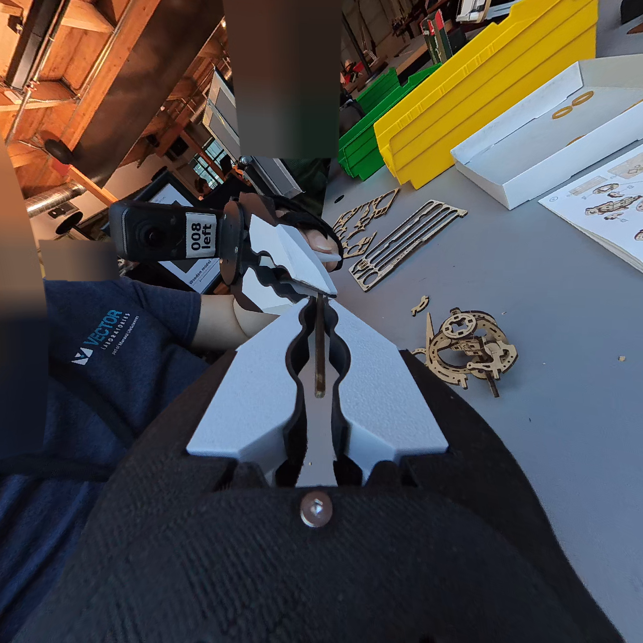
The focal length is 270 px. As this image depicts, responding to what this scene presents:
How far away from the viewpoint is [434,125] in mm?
414

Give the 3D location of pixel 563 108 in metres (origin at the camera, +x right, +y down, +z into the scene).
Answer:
(0.322, -0.283, 0.359)

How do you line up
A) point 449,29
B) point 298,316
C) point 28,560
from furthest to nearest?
1. point 449,29
2. point 28,560
3. point 298,316

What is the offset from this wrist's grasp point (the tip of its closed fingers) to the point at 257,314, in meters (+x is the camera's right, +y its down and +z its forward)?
(-0.109, 0.001, 0.308)

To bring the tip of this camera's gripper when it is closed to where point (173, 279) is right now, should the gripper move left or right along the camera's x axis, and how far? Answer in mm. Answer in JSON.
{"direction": "left", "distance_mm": 438}

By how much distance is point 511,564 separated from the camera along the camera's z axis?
4.3 centimetres

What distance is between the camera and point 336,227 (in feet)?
2.090

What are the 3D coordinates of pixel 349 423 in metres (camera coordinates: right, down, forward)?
(0.007, 0.026, 0.070)

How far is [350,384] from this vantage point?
0.269 feet

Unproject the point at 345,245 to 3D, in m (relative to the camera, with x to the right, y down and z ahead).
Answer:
(0.047, -0.149, 0.530)

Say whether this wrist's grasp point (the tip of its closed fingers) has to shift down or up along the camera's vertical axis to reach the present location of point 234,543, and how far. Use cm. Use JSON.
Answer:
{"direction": "down", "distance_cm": 5.1}

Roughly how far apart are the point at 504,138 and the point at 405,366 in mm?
498

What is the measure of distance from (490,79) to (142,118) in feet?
19.559

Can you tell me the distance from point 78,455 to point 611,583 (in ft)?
1.311

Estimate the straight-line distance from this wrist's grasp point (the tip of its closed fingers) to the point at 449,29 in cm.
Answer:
191.6

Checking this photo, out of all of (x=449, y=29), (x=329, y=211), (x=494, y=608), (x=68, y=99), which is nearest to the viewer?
(x=494, y=608)

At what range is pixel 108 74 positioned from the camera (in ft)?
12.867

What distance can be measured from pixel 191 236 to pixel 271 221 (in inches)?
3.74

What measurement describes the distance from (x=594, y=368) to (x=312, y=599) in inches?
8.50

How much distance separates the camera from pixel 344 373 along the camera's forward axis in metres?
0.087

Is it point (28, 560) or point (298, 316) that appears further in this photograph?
point (28, 560)

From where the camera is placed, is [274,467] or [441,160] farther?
[441,160]

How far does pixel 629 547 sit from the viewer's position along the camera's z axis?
122mm

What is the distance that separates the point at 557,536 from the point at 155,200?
3.159 feet

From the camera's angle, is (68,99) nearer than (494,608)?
No

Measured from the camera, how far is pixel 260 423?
70 mm

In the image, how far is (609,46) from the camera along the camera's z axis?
0.387 metres
